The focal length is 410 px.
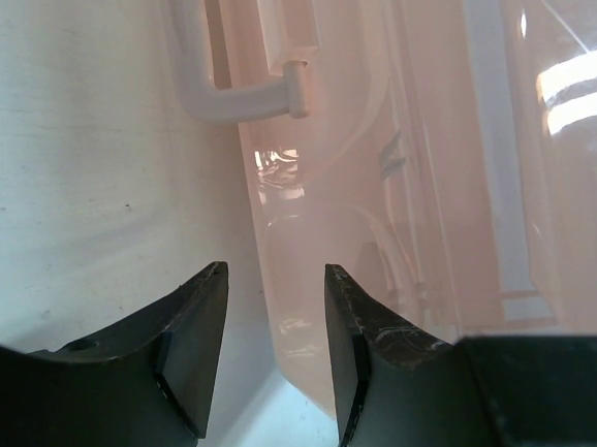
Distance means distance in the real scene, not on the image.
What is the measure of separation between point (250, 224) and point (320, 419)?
0.827 feet

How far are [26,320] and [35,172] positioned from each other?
59 millimetres

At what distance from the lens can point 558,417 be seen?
3.0 centimetres

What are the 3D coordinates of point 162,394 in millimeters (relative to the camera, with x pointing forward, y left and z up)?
(77, 26, -33)

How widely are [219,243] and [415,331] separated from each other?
223mm

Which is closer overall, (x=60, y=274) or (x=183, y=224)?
(x=60, y=274)

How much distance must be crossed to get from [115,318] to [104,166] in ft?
0.246

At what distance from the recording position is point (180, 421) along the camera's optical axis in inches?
3.46

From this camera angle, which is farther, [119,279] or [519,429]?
[119,279]

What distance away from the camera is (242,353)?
1.003 ft

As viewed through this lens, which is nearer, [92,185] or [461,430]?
[461,430]

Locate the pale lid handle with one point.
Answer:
[238, 97]

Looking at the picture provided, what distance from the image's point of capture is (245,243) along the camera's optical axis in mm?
329

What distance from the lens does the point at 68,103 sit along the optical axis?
0.183 m

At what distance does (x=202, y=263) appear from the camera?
0.886 ft

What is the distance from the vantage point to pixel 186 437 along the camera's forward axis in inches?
3.66

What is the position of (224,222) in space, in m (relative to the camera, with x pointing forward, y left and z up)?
(0.302, 0.055, 0.001)

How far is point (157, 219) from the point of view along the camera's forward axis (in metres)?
0.231
